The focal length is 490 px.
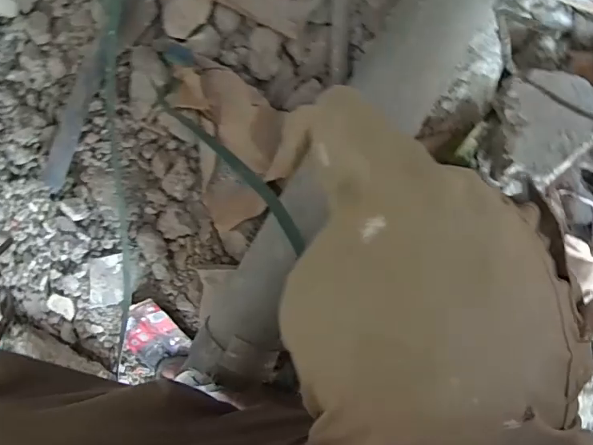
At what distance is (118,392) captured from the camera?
35.5 centimetres

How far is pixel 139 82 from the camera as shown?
516 mm

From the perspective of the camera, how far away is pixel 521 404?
196 millimetres

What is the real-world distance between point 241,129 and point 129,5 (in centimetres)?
18.5

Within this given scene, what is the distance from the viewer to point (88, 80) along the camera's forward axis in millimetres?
482

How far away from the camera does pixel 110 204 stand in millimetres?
558

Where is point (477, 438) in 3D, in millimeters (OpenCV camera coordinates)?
(78, 104, 203)

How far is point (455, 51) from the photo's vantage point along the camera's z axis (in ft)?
1.476

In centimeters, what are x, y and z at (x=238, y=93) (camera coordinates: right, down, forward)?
(-6.5, -13.7, 52.2)

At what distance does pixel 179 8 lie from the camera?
494 millimetres

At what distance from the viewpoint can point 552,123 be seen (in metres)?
0.539

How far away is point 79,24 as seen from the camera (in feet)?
1.592

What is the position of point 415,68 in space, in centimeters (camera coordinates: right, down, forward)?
(11.0, -14.4, 43.5)
